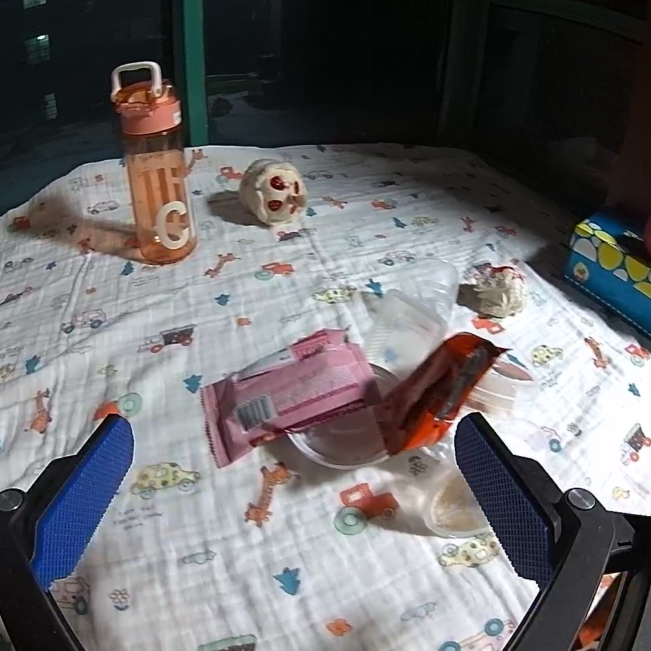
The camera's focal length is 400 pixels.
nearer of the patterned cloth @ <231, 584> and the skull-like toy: the patterned cloth
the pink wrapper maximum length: 0.134 m
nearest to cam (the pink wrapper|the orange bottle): the pink wrapper
